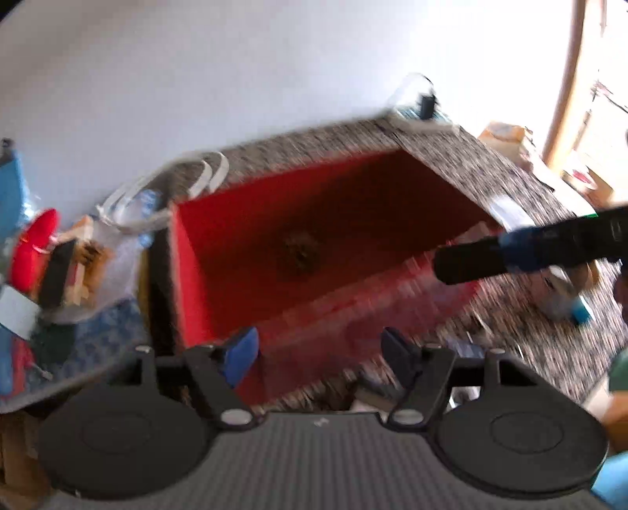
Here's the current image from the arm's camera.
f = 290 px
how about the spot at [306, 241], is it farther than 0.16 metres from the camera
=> yes
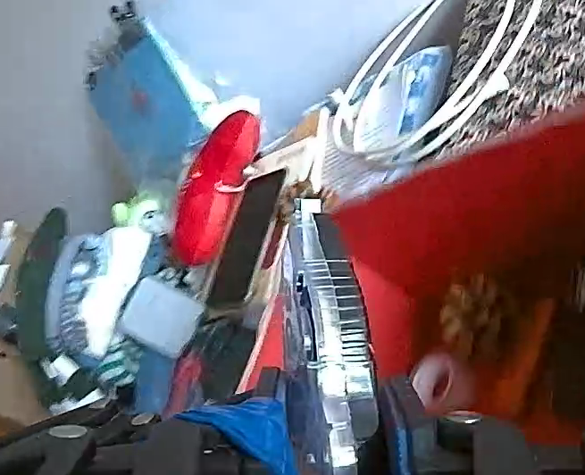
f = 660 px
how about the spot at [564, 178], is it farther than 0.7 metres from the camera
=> no
